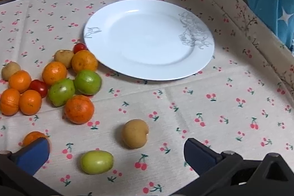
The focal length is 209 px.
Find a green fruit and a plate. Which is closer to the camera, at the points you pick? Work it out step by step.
Green fruit: at (97, 162), depth: about 18.5 cm
Plate: at (174, 68), depth: about 26.9 cm
Comparison: 18.5 < 26.9
Closer: green fruit
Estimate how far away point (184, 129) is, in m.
0.22
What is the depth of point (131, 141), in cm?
19.9
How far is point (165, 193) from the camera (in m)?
0.18
